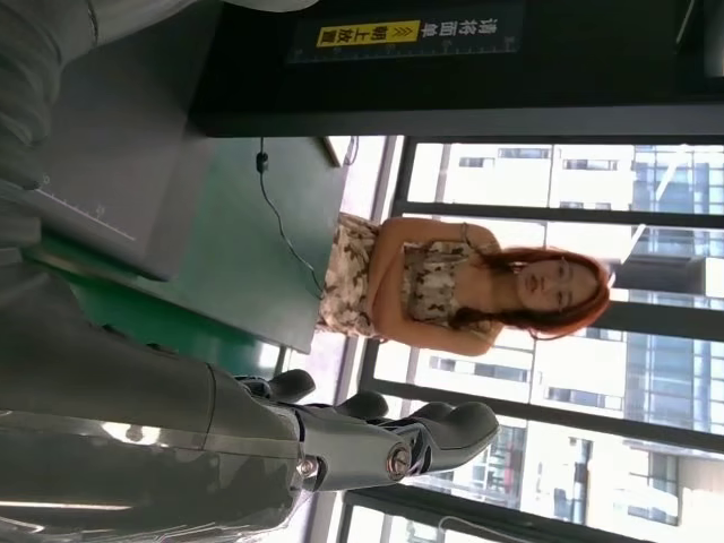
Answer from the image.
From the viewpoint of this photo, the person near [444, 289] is 1.23 metres away.
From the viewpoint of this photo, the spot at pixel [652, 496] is 2.48 metres away.
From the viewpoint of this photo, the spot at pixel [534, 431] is 2.80 metres away.
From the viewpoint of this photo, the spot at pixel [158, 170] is 0.42 metres away.
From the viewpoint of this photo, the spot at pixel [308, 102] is 0.41 metres away.
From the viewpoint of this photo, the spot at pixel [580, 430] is 2.71 metres away.
